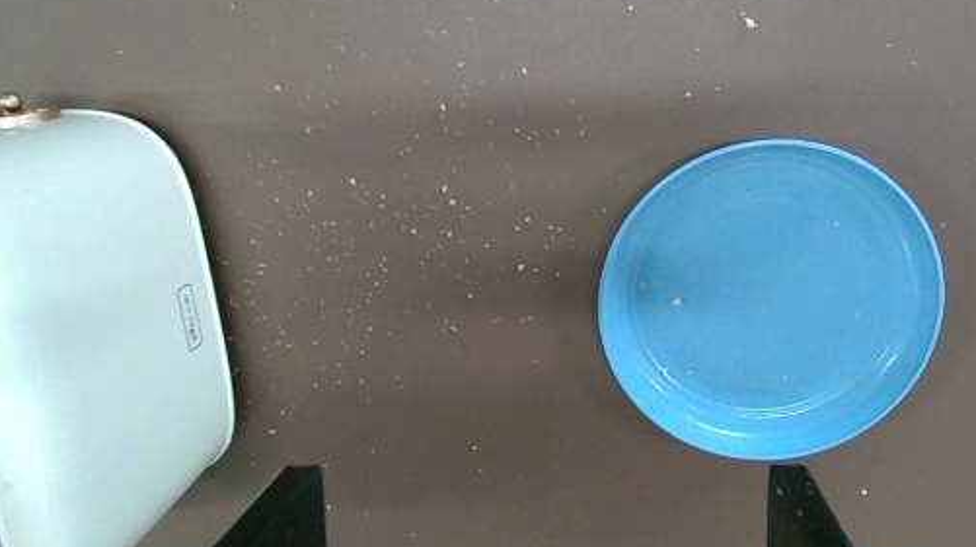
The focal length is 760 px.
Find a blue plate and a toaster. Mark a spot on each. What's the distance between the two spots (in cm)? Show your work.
Blue plate: pixel (774, 281), depth ~ 45.0 cm
Toaster: pixel (98, 372), depth ~ 34.3 cm
Offset in the image plane ~ 33.6 cm
Depth offset = 45.0 - 34.3 = 10.7 cm
Distance = sqrt(offset in the image plane**2 + depth offset**2) = sqrt(33.6**2 + 10.7**2) = 35.3 cm
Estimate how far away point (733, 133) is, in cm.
43.5
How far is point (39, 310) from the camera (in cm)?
31.3
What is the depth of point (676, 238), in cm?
44.3
